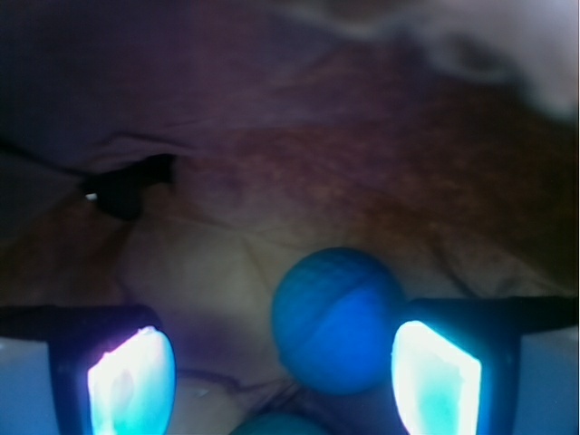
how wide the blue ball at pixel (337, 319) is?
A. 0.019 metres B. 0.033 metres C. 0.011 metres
B

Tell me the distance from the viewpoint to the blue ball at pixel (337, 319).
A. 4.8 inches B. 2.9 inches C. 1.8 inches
B

